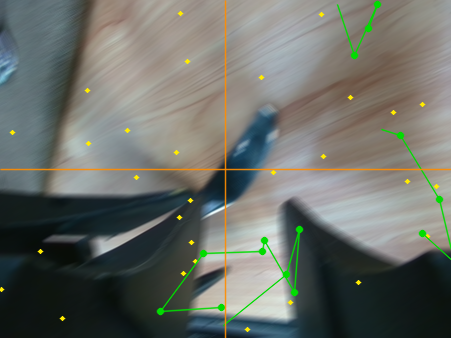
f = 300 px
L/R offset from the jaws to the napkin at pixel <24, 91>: 17 cm left
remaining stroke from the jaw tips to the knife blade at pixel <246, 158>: 3 cm
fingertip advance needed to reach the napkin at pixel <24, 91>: 11 cm
